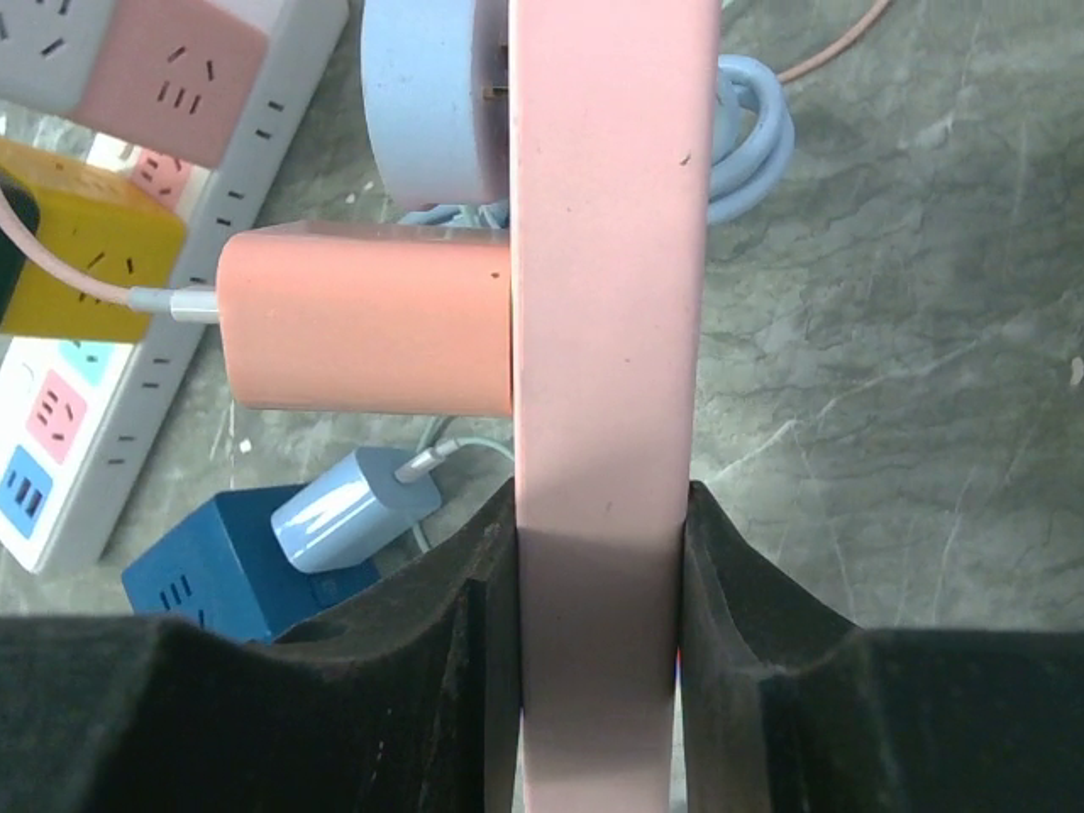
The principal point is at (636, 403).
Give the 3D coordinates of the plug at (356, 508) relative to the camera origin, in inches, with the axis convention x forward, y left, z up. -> (9.9, 3.8, -1.4)
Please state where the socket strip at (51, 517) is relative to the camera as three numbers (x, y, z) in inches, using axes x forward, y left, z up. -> (13.1, 10.6, -2.1)
